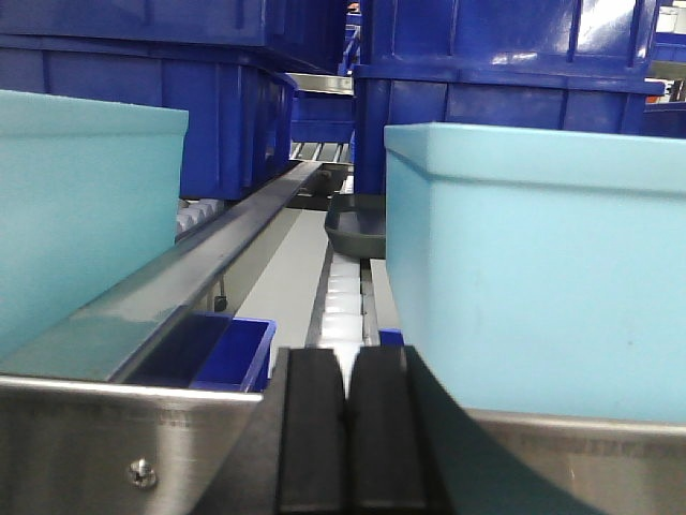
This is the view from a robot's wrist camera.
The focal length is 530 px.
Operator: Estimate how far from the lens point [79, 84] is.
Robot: about 60.8 centimetres
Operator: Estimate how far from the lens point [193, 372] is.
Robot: about 29.4 centimetres
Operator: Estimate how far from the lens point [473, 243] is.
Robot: about 21.1 centimetres
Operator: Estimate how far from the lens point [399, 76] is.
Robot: about 64.3 centimetres
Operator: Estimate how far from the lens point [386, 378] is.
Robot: about 10.1 centimetres
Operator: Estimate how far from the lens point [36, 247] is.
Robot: about 25.5 centimetres
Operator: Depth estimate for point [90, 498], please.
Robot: about 19.5 centimetres
